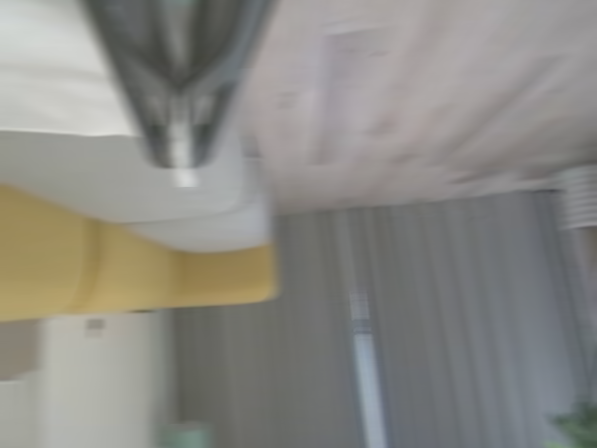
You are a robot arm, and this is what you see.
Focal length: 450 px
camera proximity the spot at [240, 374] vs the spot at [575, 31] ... The spot at [575, 31].
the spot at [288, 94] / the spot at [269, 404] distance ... 8.9 feet.
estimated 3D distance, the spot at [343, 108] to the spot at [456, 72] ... 1.2 feet.
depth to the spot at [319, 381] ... 11.7 feet.
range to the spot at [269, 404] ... 11.6 feet.
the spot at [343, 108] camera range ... 5.5 feet.
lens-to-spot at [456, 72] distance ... 5.0 feet.
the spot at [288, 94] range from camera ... 4.9 feet.
